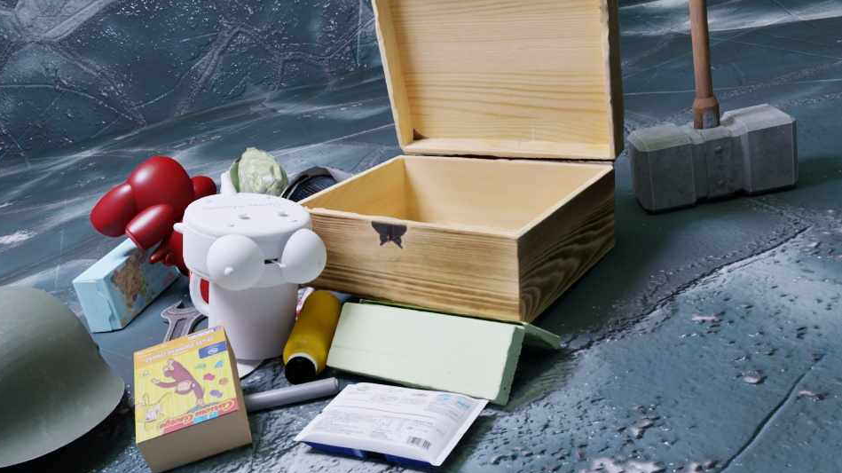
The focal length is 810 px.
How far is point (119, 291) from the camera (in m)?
1.070
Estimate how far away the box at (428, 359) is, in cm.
73.4
